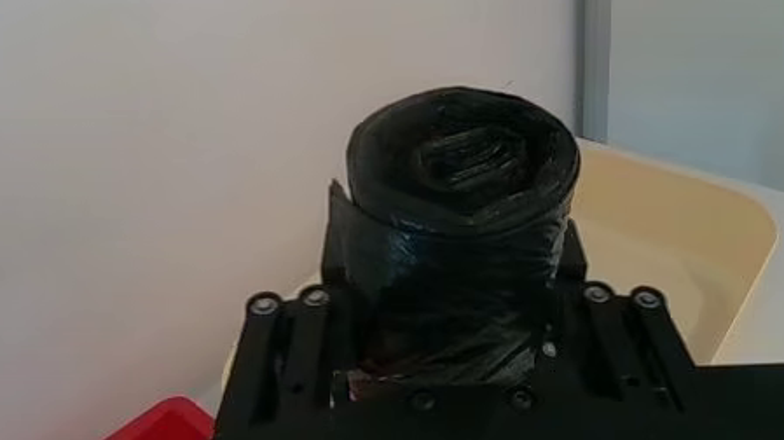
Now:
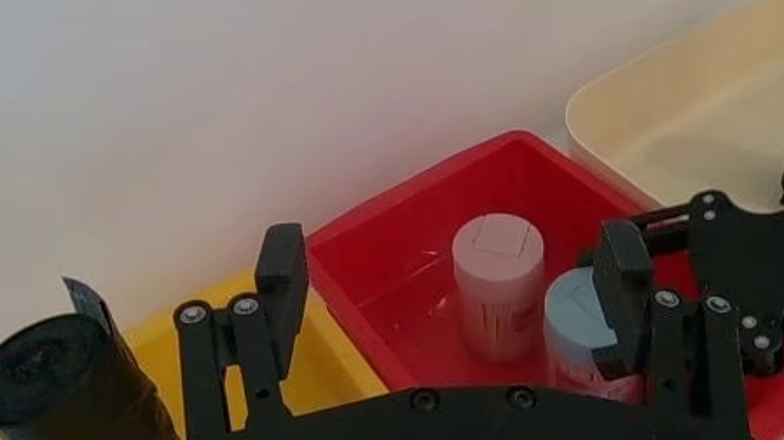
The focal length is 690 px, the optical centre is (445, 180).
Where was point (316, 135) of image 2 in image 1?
out of view
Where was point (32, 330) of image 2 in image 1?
out of view
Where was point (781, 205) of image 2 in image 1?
hidden
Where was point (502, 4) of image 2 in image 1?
[141, 250]
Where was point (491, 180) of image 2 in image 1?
out of view
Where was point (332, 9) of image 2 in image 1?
out of view
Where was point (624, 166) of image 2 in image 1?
hidden
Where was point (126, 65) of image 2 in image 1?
out of view
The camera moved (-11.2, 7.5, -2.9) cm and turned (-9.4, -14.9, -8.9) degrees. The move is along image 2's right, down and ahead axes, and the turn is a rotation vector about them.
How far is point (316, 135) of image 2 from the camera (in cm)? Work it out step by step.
Match in image 1: out of view, so can't triangulate
Estimated depth ~ 44.8 cm
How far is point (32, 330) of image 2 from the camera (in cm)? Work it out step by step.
Match in image 1: out of view, so can't triangulate
Estimated depth ~ 25.3 cm
